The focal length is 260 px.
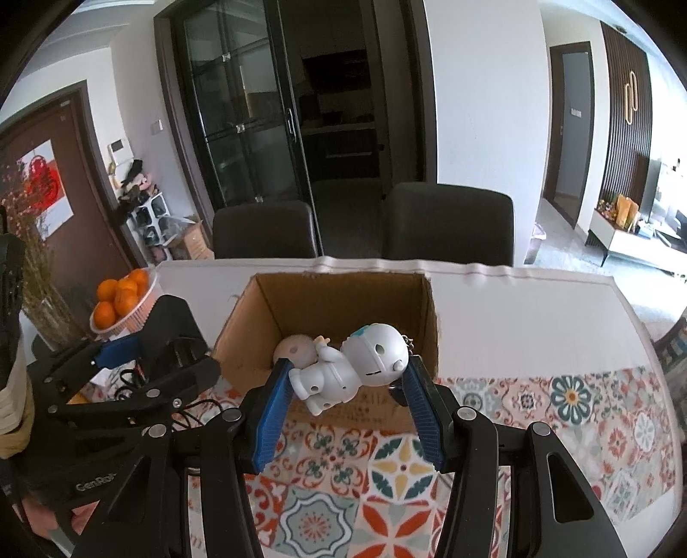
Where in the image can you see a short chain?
[410, 344]

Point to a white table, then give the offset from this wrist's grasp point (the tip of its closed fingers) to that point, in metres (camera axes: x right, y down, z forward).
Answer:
(515, 309), offset (0.324, -0.009, 0.308)

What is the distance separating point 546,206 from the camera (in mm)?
2410

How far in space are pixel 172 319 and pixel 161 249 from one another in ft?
6.514

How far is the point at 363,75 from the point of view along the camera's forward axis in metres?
2.240

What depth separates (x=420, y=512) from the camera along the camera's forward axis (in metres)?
0.224

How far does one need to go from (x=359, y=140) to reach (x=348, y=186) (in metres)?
0.605

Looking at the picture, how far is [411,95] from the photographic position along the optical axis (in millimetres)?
1077

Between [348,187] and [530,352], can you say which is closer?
[530,352]

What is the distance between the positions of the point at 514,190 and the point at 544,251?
3.389 ft

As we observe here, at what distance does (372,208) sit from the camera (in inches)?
98.03

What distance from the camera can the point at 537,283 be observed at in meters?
0.480

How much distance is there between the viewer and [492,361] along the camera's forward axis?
14.43 inches

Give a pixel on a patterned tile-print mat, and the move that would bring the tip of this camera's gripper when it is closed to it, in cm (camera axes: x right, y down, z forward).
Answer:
[537, 408], offset (27.8, 13.0, 16.0)

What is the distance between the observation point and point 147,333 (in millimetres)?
139

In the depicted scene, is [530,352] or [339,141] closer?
[530,352]

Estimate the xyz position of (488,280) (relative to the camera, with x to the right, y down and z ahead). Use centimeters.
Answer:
(30.3, -3.3, 51.0)

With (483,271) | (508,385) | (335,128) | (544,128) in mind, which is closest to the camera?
(508,385)

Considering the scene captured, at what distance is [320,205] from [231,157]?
4.472ft

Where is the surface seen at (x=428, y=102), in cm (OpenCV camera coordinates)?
(36.8, -87.7, 92.9)
